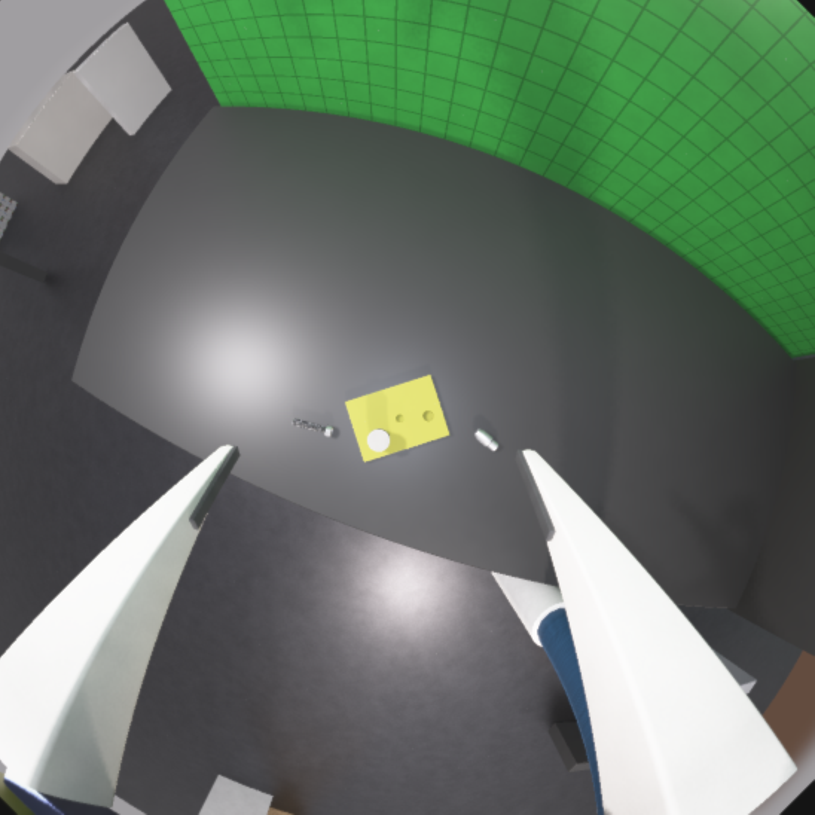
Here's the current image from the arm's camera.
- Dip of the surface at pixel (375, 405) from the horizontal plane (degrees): 0
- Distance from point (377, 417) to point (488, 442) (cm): 15.2
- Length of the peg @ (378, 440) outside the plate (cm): 3.1
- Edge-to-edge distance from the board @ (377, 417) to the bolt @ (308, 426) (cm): 2.6
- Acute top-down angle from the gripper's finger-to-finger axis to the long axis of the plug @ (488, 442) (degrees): 39
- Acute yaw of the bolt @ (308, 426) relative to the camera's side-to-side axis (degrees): 14
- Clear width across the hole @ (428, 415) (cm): 1.5
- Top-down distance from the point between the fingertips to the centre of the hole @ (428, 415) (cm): 5.2
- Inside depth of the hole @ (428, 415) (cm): 0.8
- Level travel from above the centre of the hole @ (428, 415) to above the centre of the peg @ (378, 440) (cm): 7.1
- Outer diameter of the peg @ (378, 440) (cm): 2.7
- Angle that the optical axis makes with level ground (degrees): 88
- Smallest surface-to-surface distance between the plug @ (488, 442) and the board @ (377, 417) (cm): 3.4
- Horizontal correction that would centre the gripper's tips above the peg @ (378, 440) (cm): 2.2
